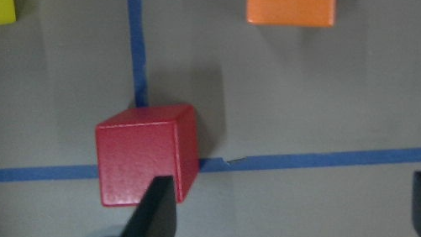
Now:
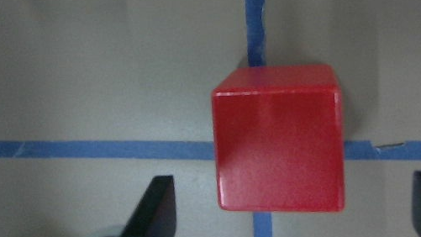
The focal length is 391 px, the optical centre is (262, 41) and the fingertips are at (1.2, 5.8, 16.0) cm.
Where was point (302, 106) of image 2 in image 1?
[155, 133]
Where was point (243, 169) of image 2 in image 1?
[117, 178]
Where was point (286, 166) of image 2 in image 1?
[146, 175]
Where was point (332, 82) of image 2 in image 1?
[177, 116]
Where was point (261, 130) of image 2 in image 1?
[129, 151]
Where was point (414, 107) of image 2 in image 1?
[250, 132]
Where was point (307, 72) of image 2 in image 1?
[170, 110]
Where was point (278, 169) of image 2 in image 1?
[141, 177]
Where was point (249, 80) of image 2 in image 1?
[126, 116]
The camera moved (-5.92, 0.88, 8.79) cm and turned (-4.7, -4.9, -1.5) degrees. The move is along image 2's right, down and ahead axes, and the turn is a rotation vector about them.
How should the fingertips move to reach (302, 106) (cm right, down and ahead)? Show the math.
Match in image 1: (155, 133)
Lens distortion: small
Corrected for the turn = (155, 133) rotated by (4.7, 4.9, 1.5) degrees = (190, 96)
Disparity in x = 190 - 302 = -112 px
Pixels from centre = 190 - 262 = -72 px
Depth = (focal length · move right - pixels from centre · move ahead) / disparity = (391 · (-5.92) - (-72) · 8.79) / (-112) = (-2314.72 - (-632.88)) / (-112) = -1681.84 / (-112) = 15.0 cm
Right of the camera = (x - centre x) · depth / focal length = (302 - 262) · 15.0 / 391 = 1.5 cm
Down from the camera = (y - centre y) · depth / focal length = (106 - 41) · 15.0 / 391 = 2.5 cm
Offset = (right, down, depth) - fingertips = (1.5, 2.5, 15.0) - (1.2, 5.8, 16.0) = (0.3, -3.3, -1.0) cm
Is that point where the fingertips would close? no
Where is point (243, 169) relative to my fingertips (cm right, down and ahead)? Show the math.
Match in image 1: (117, 178)
Lens distortion: small
Corrected for the turn = (117, 178) rotated by (4.7, 4.9, 1.5) degrees = (154, 137)
Disparity in x = 154 - 243 = -89 px
Pixels from centre = 154 - 262 = -108 px
Depth = (focal length · move right - pixels from centre · move ahead) / disparity = (391 · (-5.92) - (-108) · 8.79) / (-89) = (-2314.72 - (-949.32)) / (-89) = -1365.4 / (-89) = 15.3 cm
Right of the camera = (x - centre x) · depth / focal length = (243 - 262) · 15.3 / 391 = -0.7 cm
Down from the camera = (y - centre y) · depth / focal length = (169 - 41) · 15.3 / 391 = 5.0 cm
Offset = (right, down, depth) - fingertips = (-0.7, 5.0, 15.3) - (1.2, 5.8, 16.0) = (-1.9, -0.8, -0.7) cm
Is that point where the fingertips would close? yes
